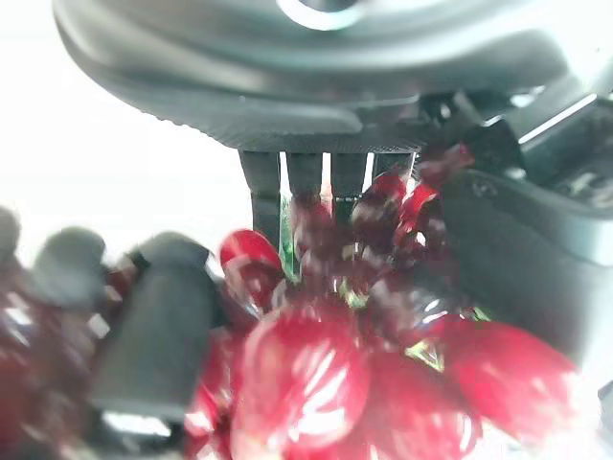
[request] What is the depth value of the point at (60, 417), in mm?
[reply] ~62 mm
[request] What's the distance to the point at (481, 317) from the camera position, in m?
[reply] ~0.067 m
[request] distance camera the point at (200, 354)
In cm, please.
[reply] ~6.5 cm
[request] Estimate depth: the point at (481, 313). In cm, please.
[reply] ~6.7 cm
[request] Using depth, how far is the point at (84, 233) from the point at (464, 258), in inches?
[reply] ~3.6 in
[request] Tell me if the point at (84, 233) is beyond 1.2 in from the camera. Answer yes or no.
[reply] Yes
